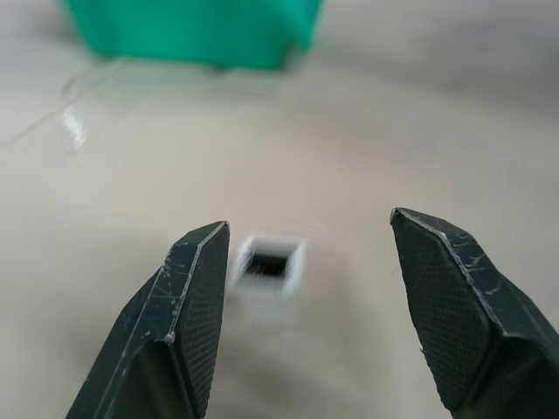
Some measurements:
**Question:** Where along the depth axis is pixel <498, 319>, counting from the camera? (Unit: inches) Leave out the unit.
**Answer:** 2.3

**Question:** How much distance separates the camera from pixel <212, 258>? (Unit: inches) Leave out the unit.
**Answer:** 3.2

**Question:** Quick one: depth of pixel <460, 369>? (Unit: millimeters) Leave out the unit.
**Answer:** 65

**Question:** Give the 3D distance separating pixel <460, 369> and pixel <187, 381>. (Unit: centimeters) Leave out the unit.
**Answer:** 5.2

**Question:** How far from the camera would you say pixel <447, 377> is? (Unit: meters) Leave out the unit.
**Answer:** 0.070

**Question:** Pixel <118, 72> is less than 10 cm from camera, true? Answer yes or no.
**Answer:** no

